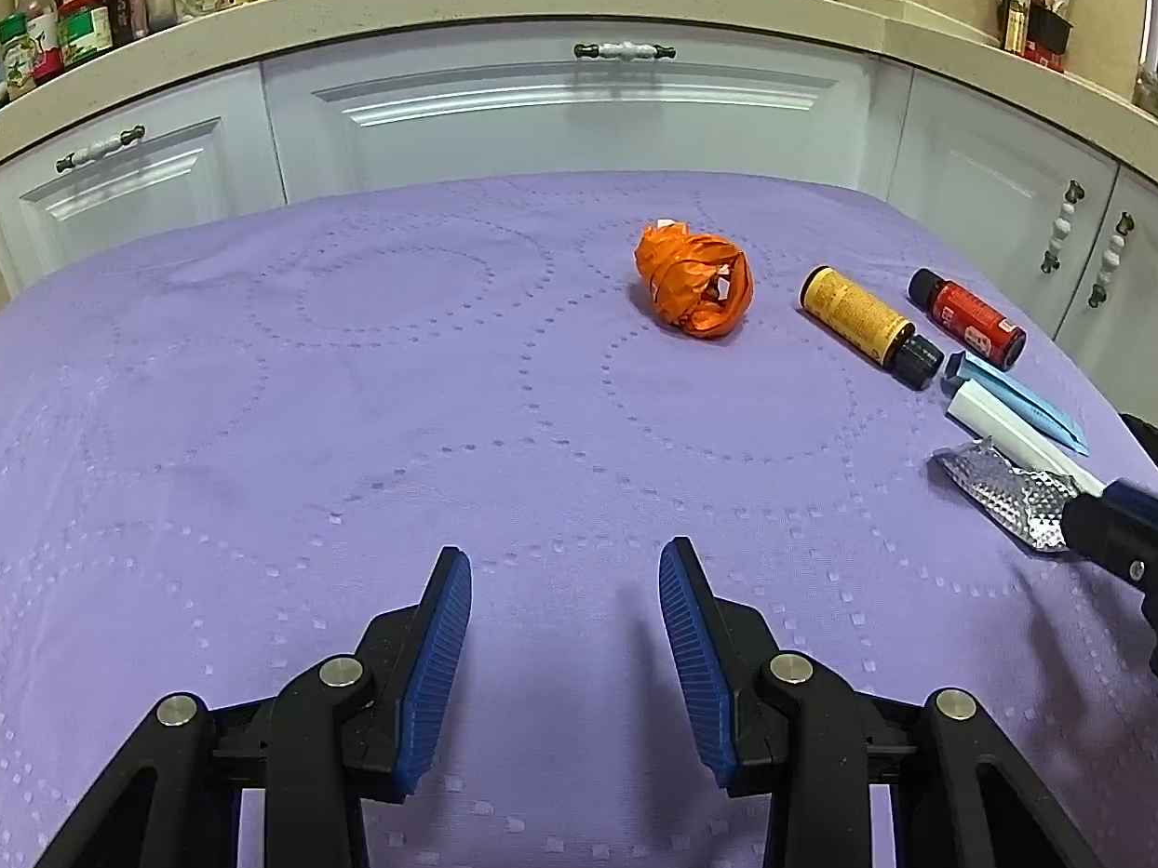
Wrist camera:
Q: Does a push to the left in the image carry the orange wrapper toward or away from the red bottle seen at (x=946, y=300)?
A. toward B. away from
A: B
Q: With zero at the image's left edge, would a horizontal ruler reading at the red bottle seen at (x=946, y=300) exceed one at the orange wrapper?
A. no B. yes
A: B
